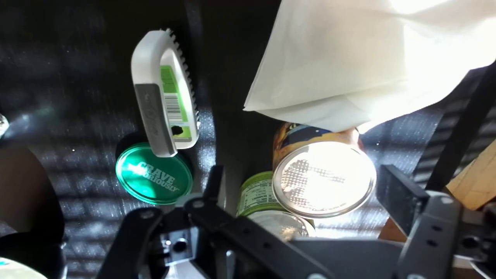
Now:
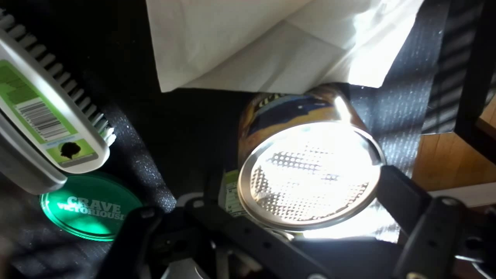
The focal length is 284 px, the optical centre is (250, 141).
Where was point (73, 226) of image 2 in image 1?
[130, 185]
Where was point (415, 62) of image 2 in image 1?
[415, 138]
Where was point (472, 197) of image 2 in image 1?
hidden
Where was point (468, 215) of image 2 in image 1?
on the gripper
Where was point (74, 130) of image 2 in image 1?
[186, 119]
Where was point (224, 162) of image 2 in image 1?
[264, 168]
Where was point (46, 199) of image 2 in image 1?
[123, 158]
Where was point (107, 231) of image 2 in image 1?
[153, 195]
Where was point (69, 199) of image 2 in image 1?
[140, 163]
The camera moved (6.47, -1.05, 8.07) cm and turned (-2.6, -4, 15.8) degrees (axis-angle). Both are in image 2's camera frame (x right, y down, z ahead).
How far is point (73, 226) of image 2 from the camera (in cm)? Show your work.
In image 1: (130, 185)
Lens distortion: small
Corrected for the turn = (130, 185) rotated by (2.6, 4, -15.8) degrees = (167, 198)
Parallax in x = 167 − 73 = 94 px
Pixels from centre = 167 − 250 = -83 px
Depth = (focal length × move right − pixels from centre × move ahead) / parallax = (284 × 6.47 − (-83) × 8.07) / 94 = (1837.48 − (-669.81)) / 94 = 2507.29 / 94 = 26.7 cm
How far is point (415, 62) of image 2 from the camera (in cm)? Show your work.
In image 1: (415, 138)
Lens distortion: small
Corrected for the turn = (415, 138) rotated by (2.6, 4, -15.8) degrees = (434, 75)
Parallax in x = 434 − 415 = 19 px
Pixels from centre = 434 − 250 = 184 px
Depth = (focal length × move right − pixels from centre × move ahead) / parallax = (284 × 6.47 − 184 × 8.07) / 19 = (1837.48 − 1484.88) / 19 = 352.6 / 19 = 18.6 cm
